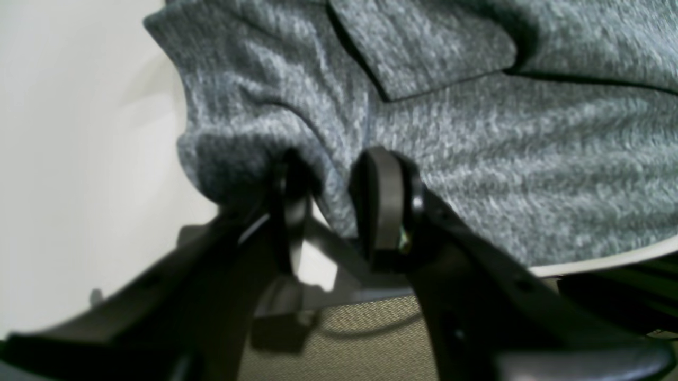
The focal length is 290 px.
Depth-wise, the surface at (17, 24) exceeds the surface at (151, 307) by 0.06 meters.
The surface at (151, 307) and the surface at (17, 24) are 0.14 meters apart.
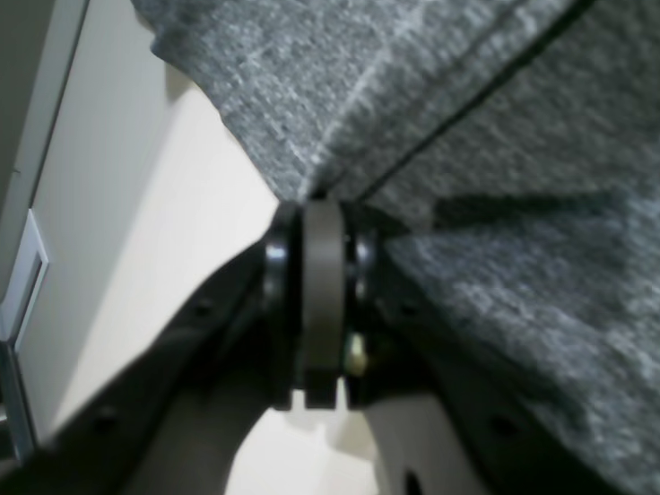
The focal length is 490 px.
The surface at (65, 194) and the surface at (646, 275) are 0.39 meters apart.
